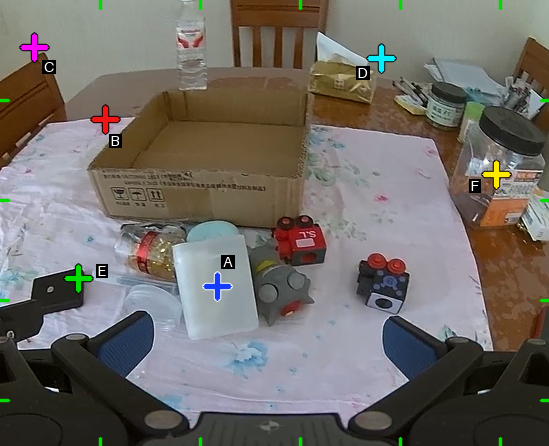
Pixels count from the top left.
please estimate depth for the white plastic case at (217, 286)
29 centimeters

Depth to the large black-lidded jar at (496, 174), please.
36 centimeters

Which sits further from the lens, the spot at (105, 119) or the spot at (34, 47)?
the spot at (34, 47)

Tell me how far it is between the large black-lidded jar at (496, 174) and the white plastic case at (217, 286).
34 centimeters

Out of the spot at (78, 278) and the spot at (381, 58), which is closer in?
the spot at (78, 278)

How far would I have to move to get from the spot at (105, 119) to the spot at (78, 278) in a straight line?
40 centimeters

